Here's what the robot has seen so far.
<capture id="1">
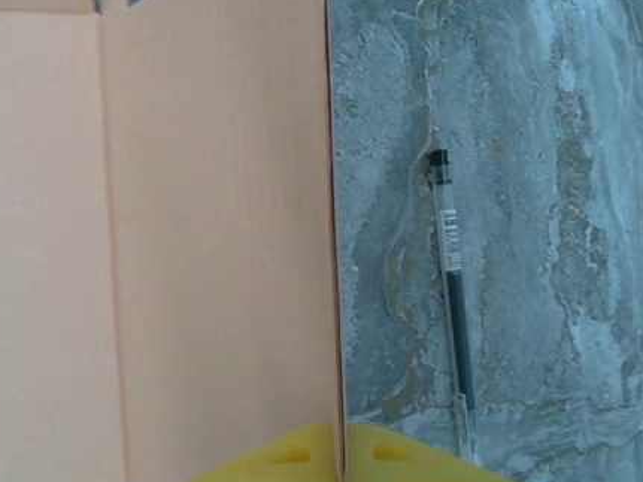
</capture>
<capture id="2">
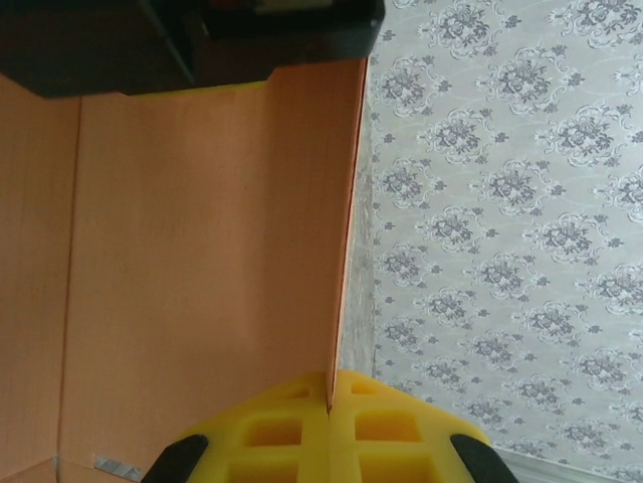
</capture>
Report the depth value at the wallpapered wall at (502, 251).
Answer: 19.3 inches.
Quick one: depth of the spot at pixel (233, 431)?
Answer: 2.6 inches.
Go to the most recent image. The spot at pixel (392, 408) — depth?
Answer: 2.8 inches.
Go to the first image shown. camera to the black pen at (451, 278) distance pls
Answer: 9.9 inches.
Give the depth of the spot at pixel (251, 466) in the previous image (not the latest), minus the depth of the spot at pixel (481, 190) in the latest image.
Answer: -15.6 inches.
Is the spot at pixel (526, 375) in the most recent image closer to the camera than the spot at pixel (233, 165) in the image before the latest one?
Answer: Nope.
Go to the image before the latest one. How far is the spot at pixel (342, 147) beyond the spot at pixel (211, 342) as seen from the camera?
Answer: 3.9 inches.
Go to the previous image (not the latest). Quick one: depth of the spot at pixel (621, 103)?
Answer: 12.5 inches.
